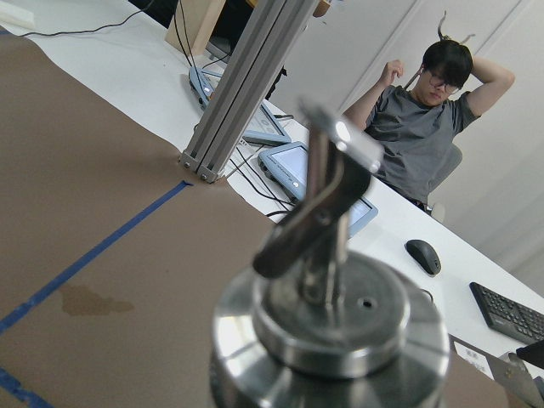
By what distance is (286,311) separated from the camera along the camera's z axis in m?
0.179

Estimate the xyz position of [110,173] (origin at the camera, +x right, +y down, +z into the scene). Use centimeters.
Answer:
(-22.0, -3.9, 53.3)

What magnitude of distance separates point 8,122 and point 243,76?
0.310m

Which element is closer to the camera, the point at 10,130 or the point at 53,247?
the point at 53,247

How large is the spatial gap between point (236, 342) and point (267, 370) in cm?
2.0

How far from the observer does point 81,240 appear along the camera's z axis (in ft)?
1.428

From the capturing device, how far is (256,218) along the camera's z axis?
2.053ft

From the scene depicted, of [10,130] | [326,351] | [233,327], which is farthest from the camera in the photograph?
[10,130]

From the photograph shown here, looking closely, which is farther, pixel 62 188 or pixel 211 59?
pixel 211 59

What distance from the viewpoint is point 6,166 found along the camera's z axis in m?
0.456

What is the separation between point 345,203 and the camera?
15.8cm

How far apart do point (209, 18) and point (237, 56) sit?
76.7cm

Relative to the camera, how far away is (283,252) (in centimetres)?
16.5

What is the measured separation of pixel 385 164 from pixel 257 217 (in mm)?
1123

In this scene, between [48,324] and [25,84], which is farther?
[25,84]

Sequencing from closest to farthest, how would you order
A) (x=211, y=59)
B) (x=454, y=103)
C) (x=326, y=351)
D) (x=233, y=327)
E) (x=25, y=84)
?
(x=326, y=351) → (x=233, y=327) → (x=25, y=84) → (x=211, y=59) → (x=454, y=103)

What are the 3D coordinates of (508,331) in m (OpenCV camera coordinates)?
(0.583, 0.318, 0.969)

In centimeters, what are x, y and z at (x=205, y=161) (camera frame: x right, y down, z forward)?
(-10.4, -6.2, 60.1)

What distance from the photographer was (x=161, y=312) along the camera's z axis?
42.4 cm

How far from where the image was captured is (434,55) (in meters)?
1.544

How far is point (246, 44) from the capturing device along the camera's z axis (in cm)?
50.5

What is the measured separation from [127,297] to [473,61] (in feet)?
5.405

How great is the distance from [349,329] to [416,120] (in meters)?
1.632
